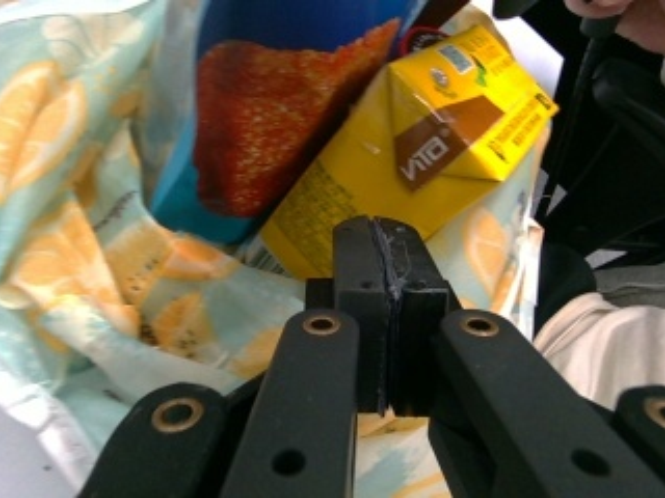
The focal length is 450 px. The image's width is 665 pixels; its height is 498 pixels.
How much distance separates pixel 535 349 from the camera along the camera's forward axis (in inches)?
2.64

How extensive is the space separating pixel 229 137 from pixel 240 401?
3.35 inches

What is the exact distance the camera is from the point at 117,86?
0.427 feet

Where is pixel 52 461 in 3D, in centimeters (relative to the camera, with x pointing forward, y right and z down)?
(12.8, -8.1, 6.1)

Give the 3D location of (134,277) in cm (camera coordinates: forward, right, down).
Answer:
(13.0, -5.8, 0.8)

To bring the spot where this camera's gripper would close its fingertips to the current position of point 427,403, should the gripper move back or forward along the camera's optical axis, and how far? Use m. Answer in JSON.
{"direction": "back", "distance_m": 0.028}

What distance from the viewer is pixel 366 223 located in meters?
0.114

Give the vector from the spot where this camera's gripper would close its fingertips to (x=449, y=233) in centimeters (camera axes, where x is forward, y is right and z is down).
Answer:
(1.8, 2.5, -0.6)

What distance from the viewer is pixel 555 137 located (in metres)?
0.451

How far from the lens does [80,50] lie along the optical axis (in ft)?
0.406

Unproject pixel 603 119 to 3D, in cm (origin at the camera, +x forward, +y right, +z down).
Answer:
(42.1, 25.3, -12.1)

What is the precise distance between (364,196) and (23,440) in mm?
121

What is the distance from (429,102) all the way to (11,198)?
0.105 meters

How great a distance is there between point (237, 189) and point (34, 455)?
0.099 meters

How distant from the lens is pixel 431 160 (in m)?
0.115

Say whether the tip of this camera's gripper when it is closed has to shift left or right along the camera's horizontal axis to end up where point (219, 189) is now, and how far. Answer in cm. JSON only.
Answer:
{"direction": "left", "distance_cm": 4.7}

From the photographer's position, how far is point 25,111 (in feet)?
0.369

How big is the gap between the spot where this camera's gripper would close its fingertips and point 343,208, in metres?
0.031

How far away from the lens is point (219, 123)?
125mm

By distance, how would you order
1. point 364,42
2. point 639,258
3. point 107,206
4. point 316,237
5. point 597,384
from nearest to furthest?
1. point 364,42
2. point 107,206
3. point 316,237
4. point 597,384
5. point 639,258

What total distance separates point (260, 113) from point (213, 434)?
8.9 centimetres

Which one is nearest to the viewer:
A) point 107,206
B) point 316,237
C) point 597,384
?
point 107,206

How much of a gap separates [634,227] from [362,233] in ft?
1.543

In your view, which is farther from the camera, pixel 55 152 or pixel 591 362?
pixel 591 362

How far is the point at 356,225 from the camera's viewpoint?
107 mm

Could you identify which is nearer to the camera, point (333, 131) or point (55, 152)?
point (55, 152)
